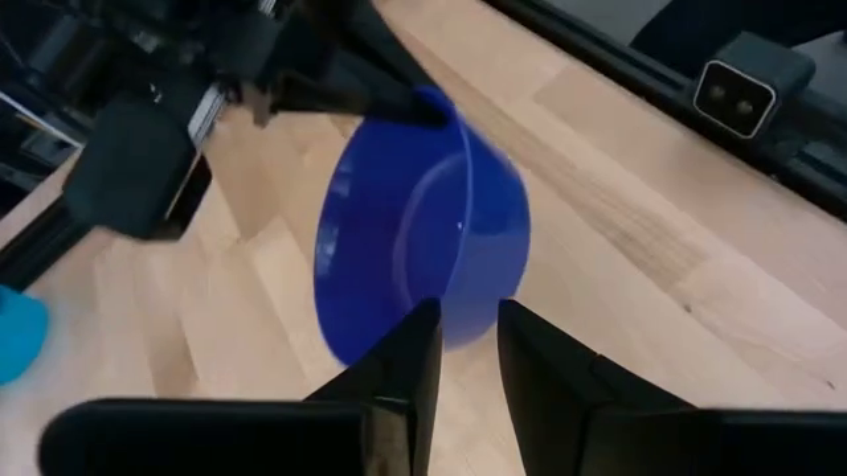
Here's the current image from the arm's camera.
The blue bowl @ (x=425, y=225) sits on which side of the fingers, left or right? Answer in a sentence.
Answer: With respect to the fingers, the blue bowl @ (x=425, y=225) is located on the left.
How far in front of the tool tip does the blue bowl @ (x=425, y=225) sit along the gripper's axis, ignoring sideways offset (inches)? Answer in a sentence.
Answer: The approach depth from the fingertips to the blue bowl @ (x=425, y=225) is about 4.3 inches.
